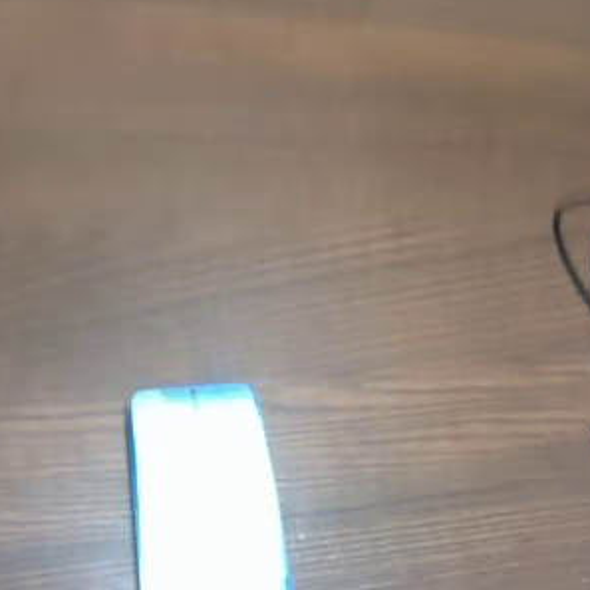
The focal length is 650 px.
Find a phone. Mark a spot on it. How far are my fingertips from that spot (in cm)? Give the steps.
Where the fingertips would meet: pixel (259, 462), depth ≈ 9.5 cm
Phone: pixel (205, 489), depth ≈ 34.8 cm
Ahead = object depth − fingertip depth = 34.8 − 9.5 = 25.3 cm
Right of the fingertips ≈ -3.2 cm
Down from the fingertips ≈ 10.4 cm
Straight-line distance = √(ahead² + right² + down²) = √(25.3² + (-3.2)² + 10.4²) = 27.5 cm
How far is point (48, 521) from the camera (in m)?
0.328
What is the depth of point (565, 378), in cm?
46.0
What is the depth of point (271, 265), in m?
0.450
